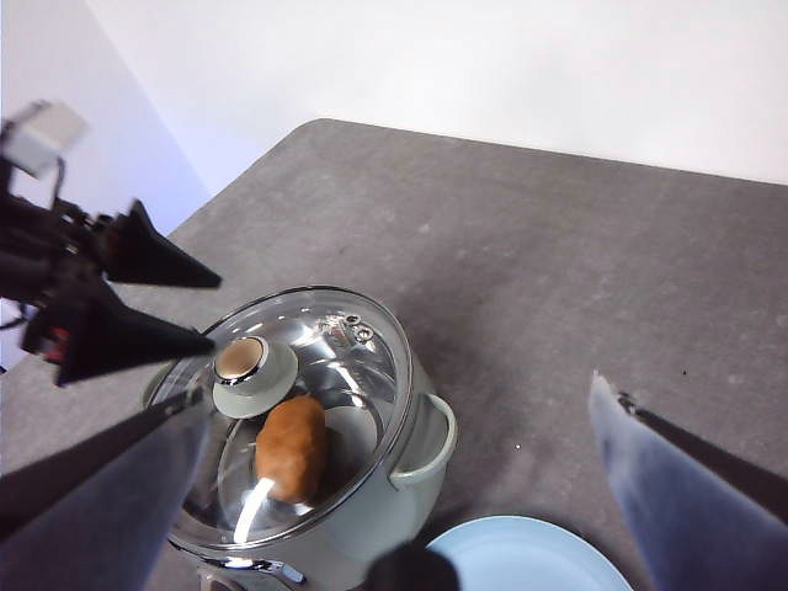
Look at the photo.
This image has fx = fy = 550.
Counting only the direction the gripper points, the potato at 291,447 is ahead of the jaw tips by 26.4 centimetres.
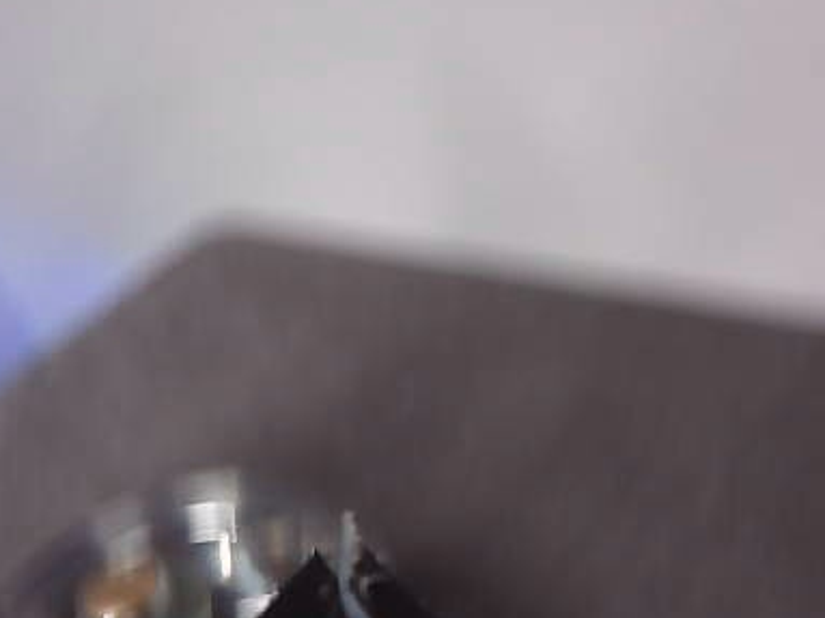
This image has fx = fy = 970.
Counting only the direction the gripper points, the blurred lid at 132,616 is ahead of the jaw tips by 27.0 centimetres.
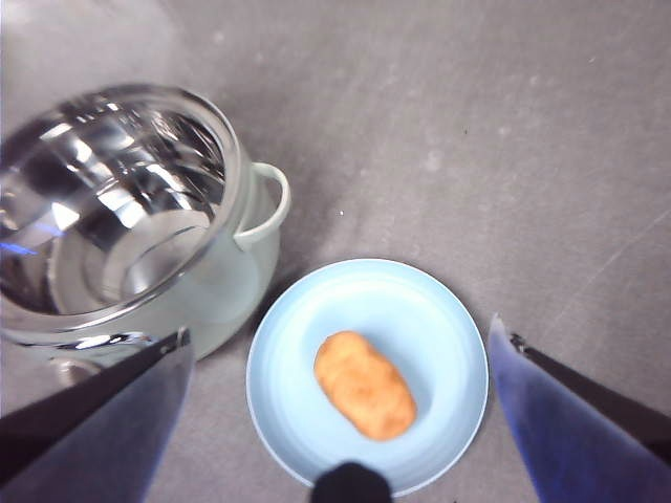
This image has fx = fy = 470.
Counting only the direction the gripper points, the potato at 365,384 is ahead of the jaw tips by 17.8 centimetres.
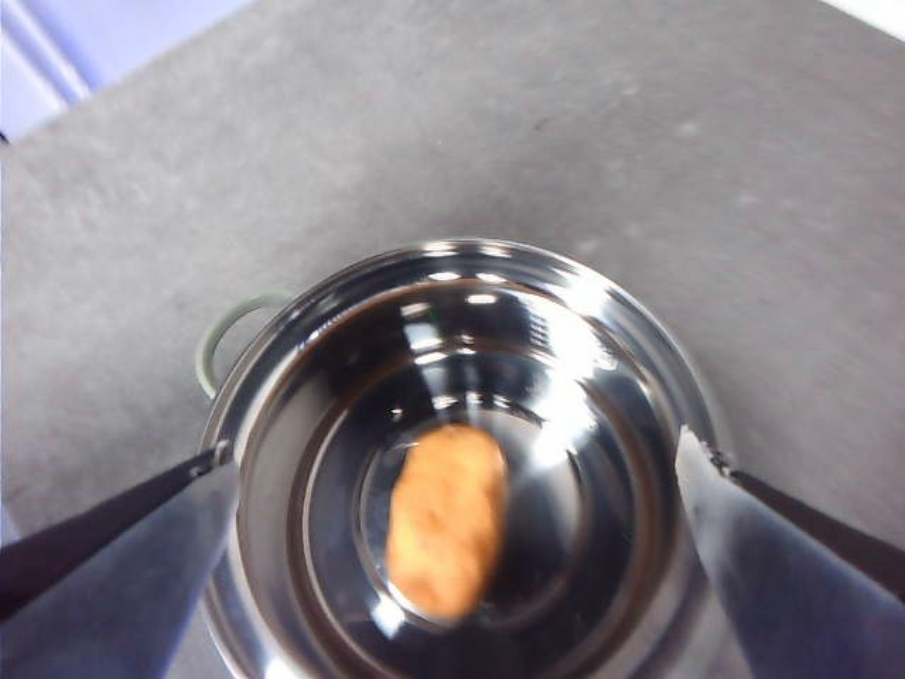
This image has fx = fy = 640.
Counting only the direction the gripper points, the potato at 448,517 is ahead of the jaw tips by 13.4 centimetres.
